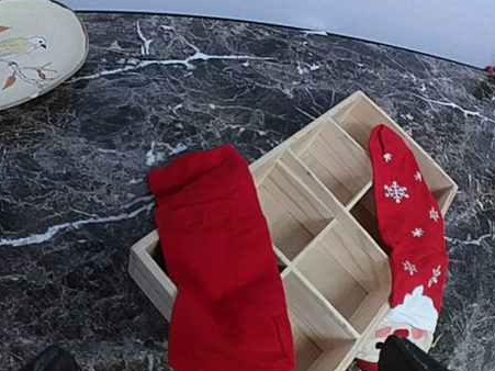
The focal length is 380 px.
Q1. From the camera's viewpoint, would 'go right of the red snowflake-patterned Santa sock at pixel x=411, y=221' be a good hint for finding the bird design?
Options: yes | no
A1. no

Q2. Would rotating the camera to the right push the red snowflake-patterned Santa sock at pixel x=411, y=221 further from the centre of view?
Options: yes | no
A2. no

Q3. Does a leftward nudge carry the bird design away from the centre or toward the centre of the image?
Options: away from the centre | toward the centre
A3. away from the centre

